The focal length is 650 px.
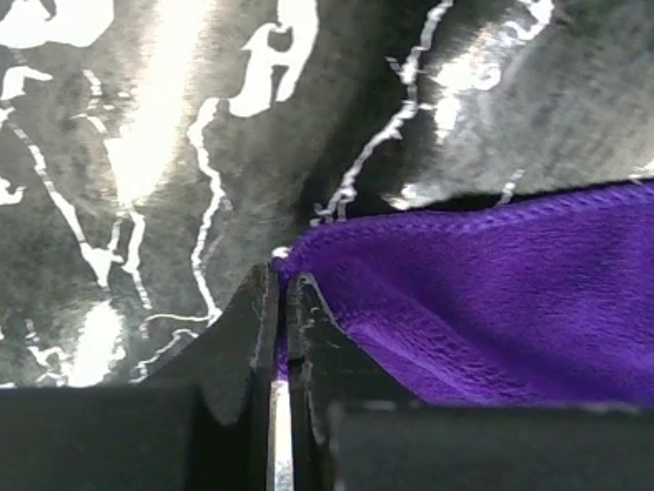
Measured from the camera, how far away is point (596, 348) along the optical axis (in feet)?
0.552

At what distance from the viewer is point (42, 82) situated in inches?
6.02

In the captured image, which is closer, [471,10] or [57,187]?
[471,10]

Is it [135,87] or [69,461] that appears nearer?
[69,461]

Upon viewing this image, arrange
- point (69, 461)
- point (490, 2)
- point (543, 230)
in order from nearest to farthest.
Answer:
point (69, 461)
point (490, 2)
point (543, 230)

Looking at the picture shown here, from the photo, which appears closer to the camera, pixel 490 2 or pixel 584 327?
pixel 490 2

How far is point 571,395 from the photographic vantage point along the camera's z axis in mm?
166

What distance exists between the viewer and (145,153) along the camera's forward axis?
6.34 inches

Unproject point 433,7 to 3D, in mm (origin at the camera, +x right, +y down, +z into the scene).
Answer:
(23, -52, 139)

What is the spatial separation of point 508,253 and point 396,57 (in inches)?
2.17

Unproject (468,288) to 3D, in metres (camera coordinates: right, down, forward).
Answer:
(0.035, 0.010, 0.164)

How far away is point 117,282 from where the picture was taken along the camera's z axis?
182 millimetres

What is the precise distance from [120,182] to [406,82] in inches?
3.03

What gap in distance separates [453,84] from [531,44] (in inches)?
0.73

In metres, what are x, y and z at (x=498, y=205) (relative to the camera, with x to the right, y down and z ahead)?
(0.042, -0.010, 0.162)

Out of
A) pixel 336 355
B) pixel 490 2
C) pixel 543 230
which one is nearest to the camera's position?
pixel 336 355

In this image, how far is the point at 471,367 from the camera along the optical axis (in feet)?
0.530

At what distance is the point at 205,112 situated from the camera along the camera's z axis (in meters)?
0.154

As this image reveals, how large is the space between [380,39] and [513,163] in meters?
0.044

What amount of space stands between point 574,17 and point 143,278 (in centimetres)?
12.7

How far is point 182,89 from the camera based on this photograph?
0.498ft

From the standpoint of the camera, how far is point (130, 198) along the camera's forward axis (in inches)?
6.61

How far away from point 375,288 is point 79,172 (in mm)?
82
